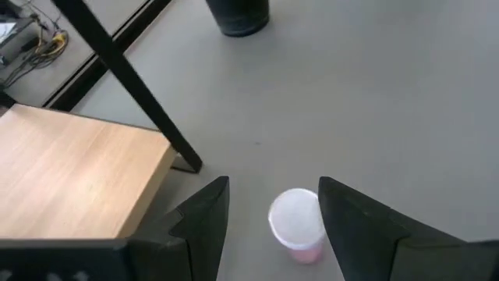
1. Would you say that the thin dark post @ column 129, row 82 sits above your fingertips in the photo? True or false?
True
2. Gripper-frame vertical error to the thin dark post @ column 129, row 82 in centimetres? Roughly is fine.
Up 4 cm
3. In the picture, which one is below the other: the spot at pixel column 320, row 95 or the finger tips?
The finger tips
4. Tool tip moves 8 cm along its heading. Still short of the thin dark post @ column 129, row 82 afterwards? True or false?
False
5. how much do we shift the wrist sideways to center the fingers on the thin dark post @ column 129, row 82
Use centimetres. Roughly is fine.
Left 7 cm
